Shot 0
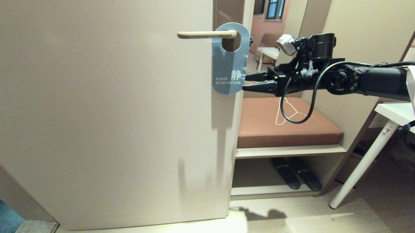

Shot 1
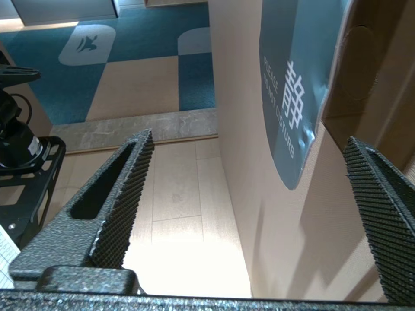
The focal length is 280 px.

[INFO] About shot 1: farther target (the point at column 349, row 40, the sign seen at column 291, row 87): the point at column 349, row 40
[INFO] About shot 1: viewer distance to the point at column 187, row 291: 92.9 cm
